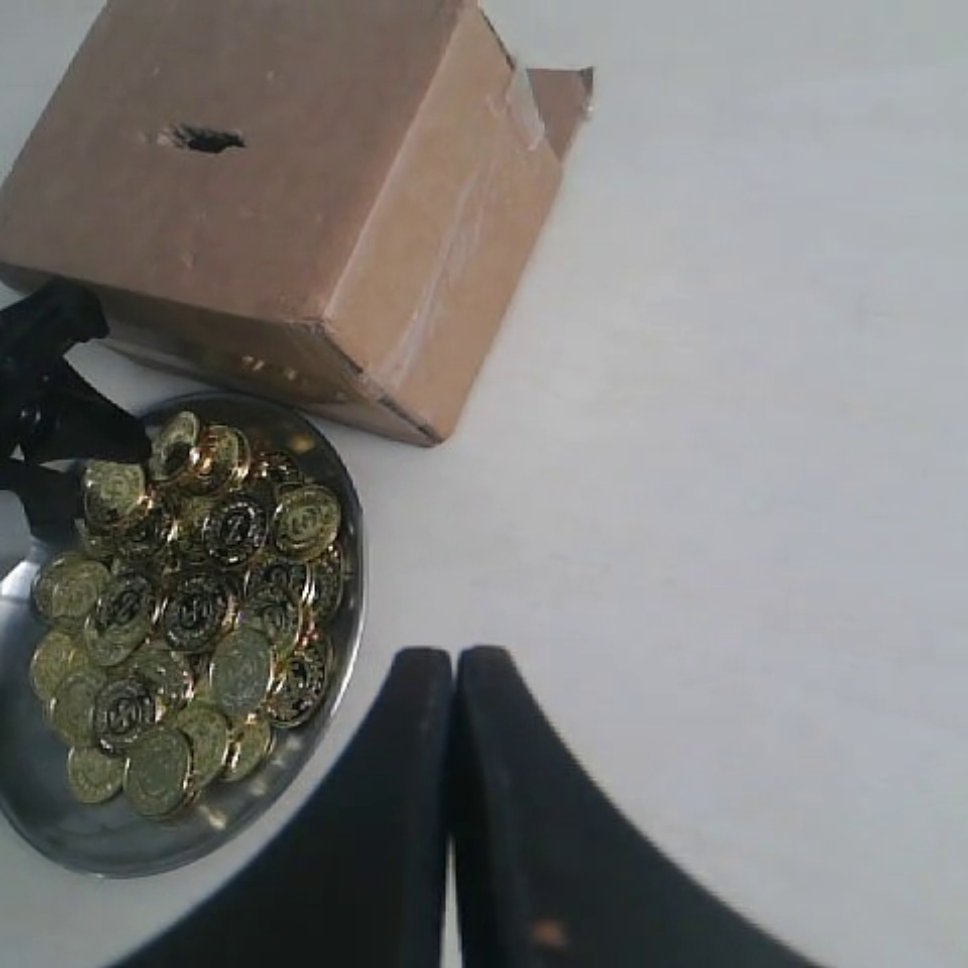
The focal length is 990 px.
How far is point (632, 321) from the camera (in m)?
0.404
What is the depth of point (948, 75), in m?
0.388
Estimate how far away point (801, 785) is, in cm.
31.4
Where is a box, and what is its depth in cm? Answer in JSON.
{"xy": [297, 192], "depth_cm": 35.2}
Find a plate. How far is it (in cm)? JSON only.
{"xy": [109, 841], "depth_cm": 40.4}
